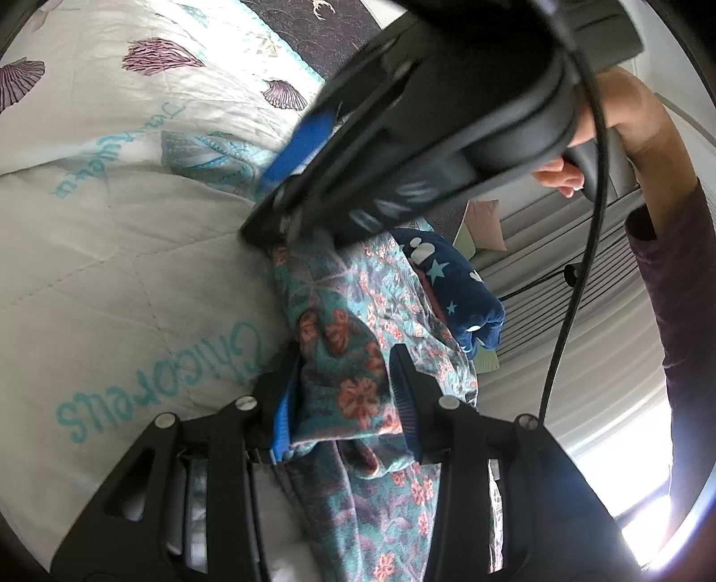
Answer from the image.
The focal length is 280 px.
The range from the camera to the surface at (316, 390) is 0.09 meters.
The range from the camera to the surface at (517, 198) is 1.52 meters.
The nearer to the camera, of the surface at (518, 287) and the surface at (325, 305), is the surface at (325, 305).
In camera coordinates, the surface at (326, 499) has a depth of 0.08 meters.
Of the surface at (326, 412) and the surface at (496, 229), the camera is closer to the surface at (326, 412).
